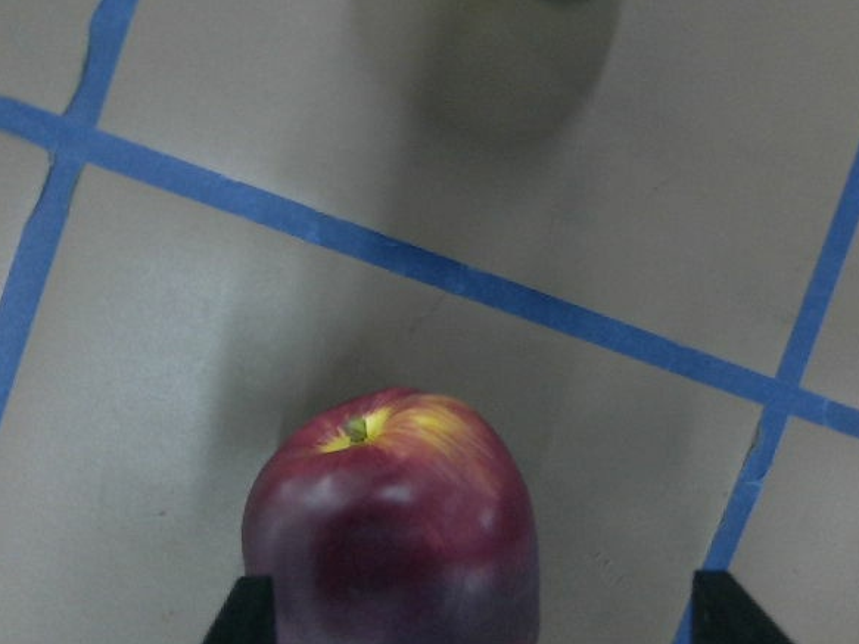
### Aligning with the red apple. Lateral correction? Vertical correction, in centimeters? Leave out the unit. Positive means left and down.
[2.1, -1.6]

